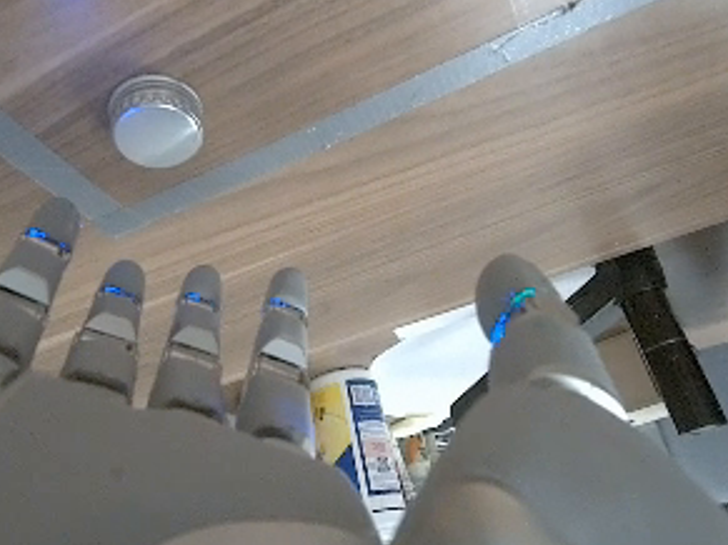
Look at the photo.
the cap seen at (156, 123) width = 0.037 meters
